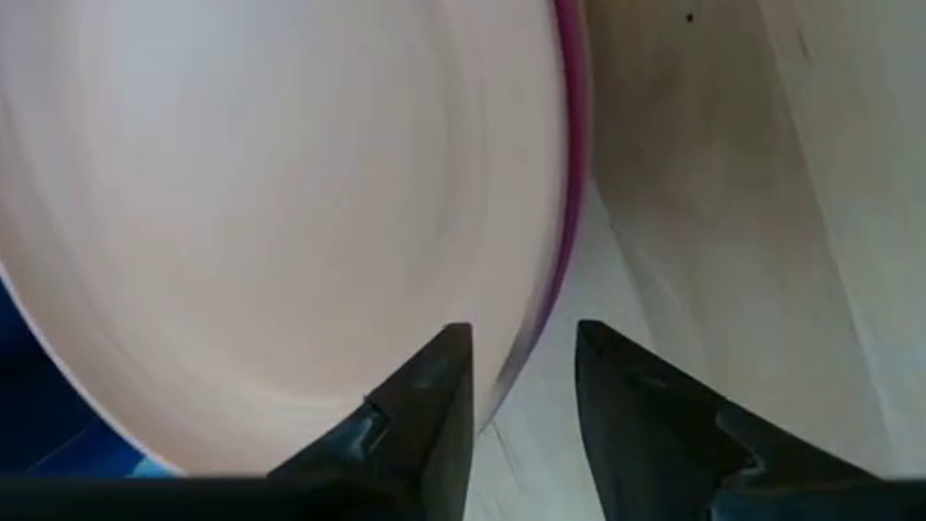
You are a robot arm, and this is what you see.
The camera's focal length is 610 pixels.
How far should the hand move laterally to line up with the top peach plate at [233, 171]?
0.08 m left.
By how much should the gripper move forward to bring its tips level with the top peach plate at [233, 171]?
Around 0.07 m to go.
